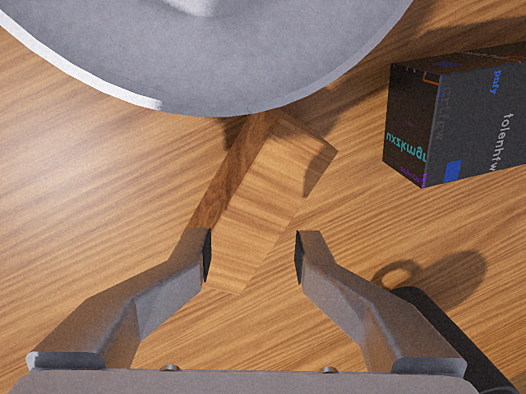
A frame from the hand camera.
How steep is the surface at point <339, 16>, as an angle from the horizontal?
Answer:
approximately 65°
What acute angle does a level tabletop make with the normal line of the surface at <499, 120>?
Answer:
approximately 90°
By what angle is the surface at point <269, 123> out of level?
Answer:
approximately 90°
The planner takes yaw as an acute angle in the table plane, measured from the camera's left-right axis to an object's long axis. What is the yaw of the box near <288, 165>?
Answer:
approximately 58°
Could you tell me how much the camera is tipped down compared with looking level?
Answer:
approximately 58°
